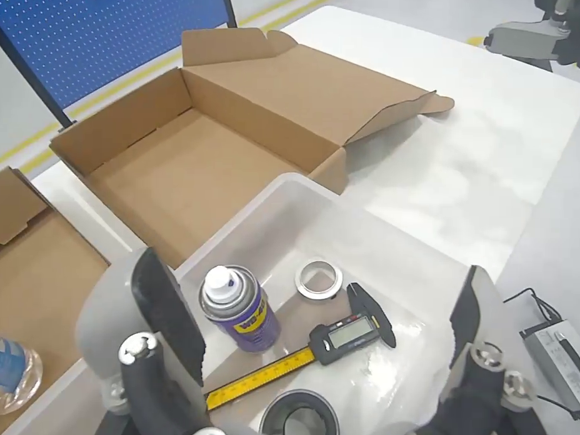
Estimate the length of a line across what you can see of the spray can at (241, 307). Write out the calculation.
Physical size ≈ 4.2 cm
Edges: (221, 329), (261, 286)
Apparent size = √((261 − 221)² + (329 − 286)²) = 59 px
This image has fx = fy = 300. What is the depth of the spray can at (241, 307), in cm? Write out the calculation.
Depth = focal length × physical size ÷ apparent size = 300 × 4.2 ÷ 59 = 21.4 cm
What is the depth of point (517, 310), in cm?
102.6
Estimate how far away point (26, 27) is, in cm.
151.0
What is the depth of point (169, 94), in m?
0.456
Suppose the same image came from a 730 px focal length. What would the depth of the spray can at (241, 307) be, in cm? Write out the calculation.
Depth = focal length × physical size ÷ apparent size = 730 × 4.2 ÷ 59 = 52.0 cm
